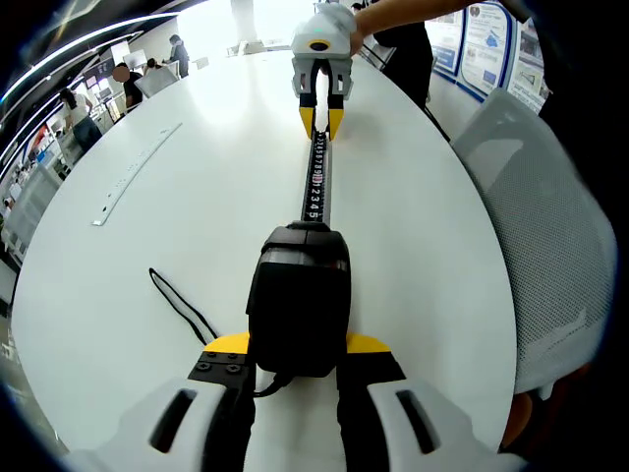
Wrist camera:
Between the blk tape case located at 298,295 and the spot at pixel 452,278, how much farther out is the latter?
3.4 in

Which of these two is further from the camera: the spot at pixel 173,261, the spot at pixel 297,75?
the spot at pixel 297,75

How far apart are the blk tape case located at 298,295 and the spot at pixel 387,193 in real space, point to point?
7.4 in

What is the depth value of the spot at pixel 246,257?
7.1 in

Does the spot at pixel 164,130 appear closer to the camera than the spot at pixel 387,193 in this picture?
no

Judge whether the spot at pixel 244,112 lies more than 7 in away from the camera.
yes

